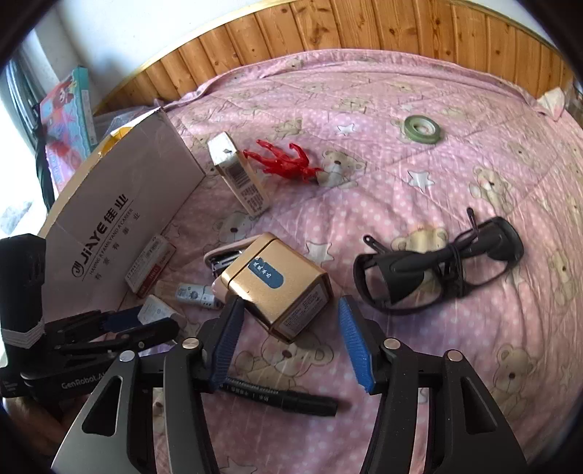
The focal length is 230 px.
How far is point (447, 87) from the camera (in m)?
0.28
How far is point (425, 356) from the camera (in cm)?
6.9
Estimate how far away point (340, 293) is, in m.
0.16
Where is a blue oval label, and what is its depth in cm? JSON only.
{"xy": [259, 267], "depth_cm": 13.0}
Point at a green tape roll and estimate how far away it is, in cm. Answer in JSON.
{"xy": [419, 129], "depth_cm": 21.9}
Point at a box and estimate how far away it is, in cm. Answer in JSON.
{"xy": [284, 288], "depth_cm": 12.1}
